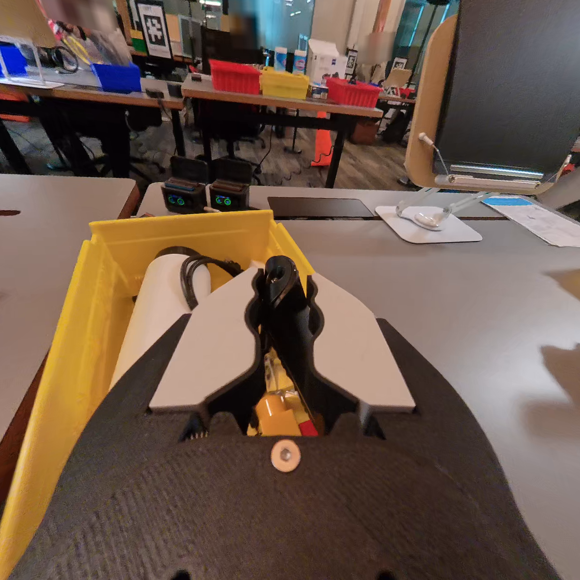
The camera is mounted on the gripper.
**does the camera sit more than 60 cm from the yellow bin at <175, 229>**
No.

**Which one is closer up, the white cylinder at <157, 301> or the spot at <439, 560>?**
The spot at <439, 560>.

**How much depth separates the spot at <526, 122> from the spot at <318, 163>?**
251.4 cm.

